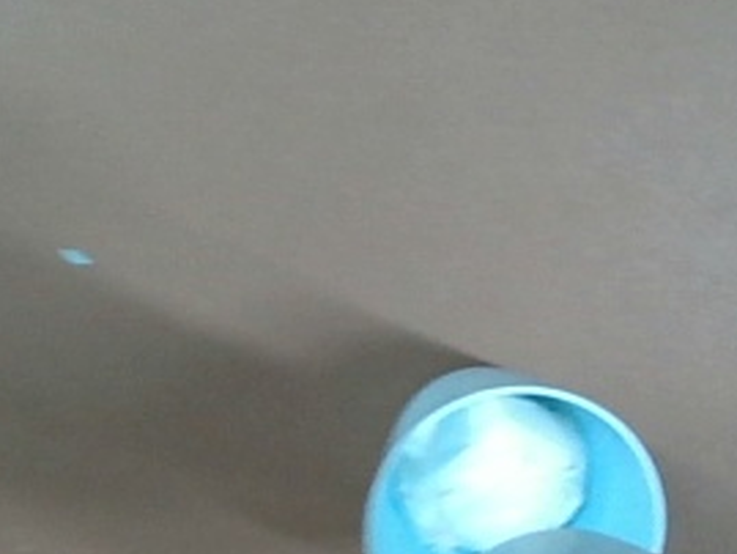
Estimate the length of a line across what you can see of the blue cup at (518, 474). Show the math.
Actual size ≈ 8.9 cm
Edge pixels: (366, 529), (631, 434)
Size in the image = √((631 − 366)² + (529 − 434)²) = 282 px
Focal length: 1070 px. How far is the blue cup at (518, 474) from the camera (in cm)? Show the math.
Distance from the camera = focal length × actual size / size in the image = 1070 × 8.9 / 282 = 33.8 cm
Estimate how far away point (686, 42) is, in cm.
32.1
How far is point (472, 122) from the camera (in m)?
0.32
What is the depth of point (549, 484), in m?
0.33
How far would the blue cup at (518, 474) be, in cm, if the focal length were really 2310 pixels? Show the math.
Distance from the camera = focal length × actual size / size in the image = 2310 × 8.9 / 282 = 72.9 cm
